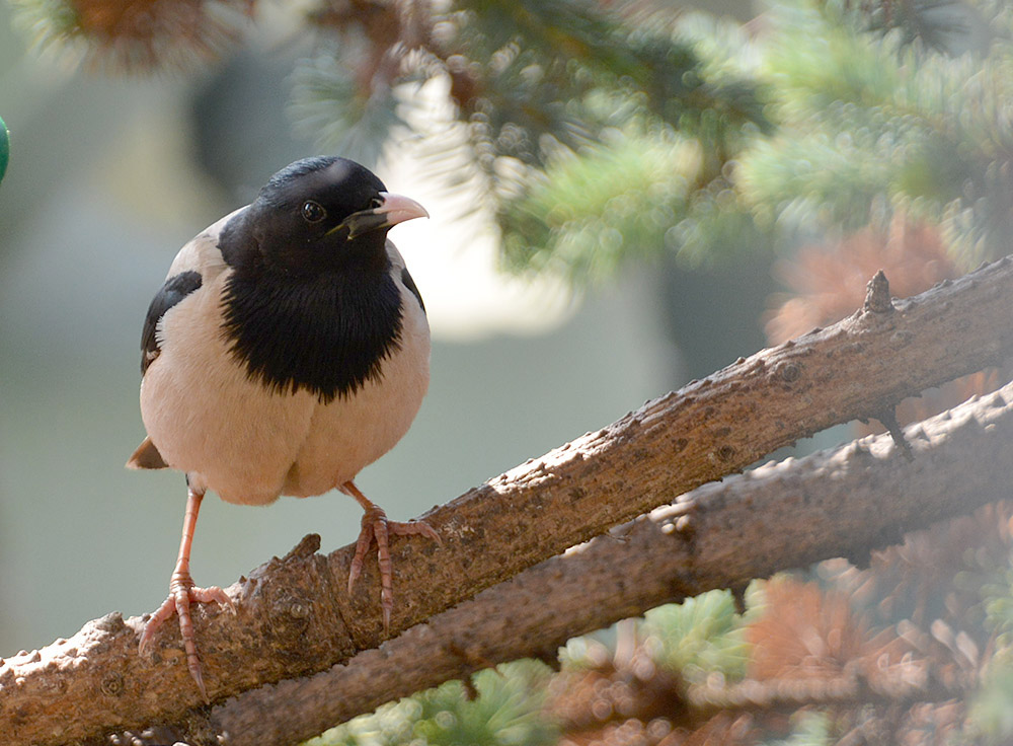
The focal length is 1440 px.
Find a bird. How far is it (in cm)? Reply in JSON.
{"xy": [285, 363], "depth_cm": 38.4}
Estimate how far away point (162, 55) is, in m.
0.423
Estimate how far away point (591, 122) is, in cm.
42.6
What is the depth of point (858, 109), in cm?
38.8
